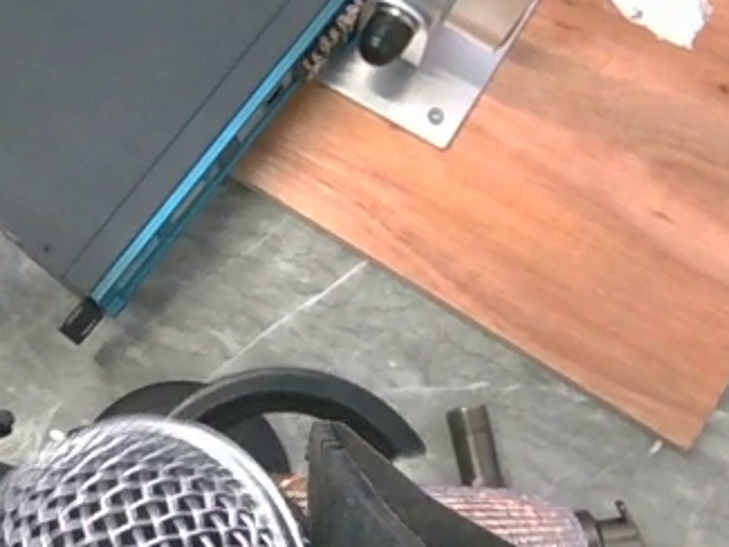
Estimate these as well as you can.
**Question:** Kindly provide the distance between point (425,323) and point (63,539). (Unit: cm)
**Answer:** 39.4

**Question:** Estimate how far from the lens point (254,59) is. (Unit: cm)
**Answer:** 45.7

**Question:** Next: point (63,539) or point (620,240), which is closer to the camera?
**Answer:** point (63,539)

